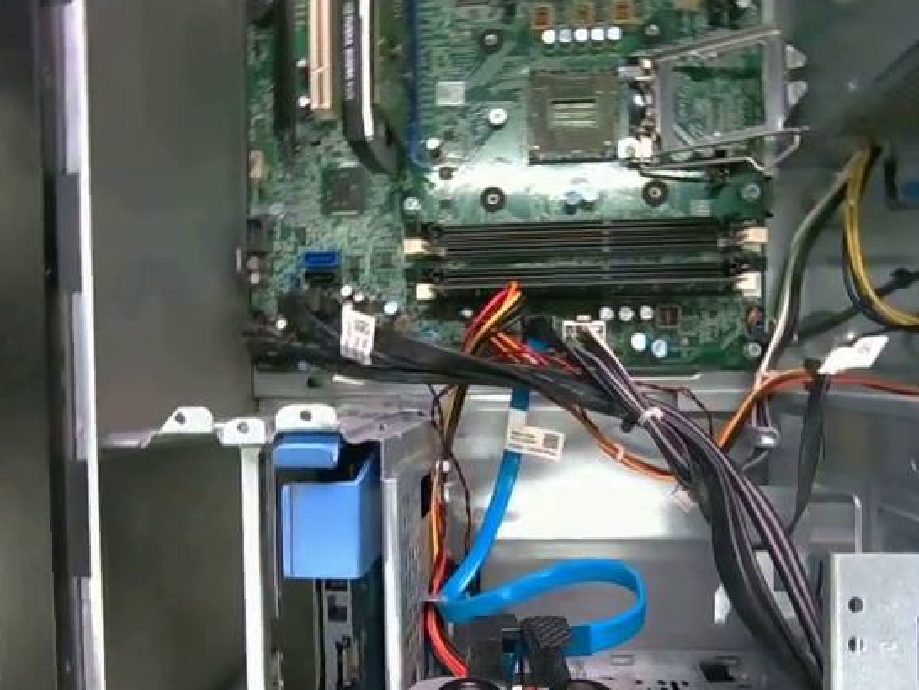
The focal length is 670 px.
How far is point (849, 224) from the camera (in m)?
0.279
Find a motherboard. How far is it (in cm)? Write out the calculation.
Location: (566, 138)
Endpoints: (250, 165), (767, 177)
Size in the image = √((767 − 250)² + (177 − 165)²) = 517 px
Real size ≈ 24.2 cm
Depth = focal length × real size ÷ size in the image = 670 × 24.2 ÷ 517 = 31.4 cm
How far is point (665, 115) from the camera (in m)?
0.300
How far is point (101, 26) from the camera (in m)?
0.196
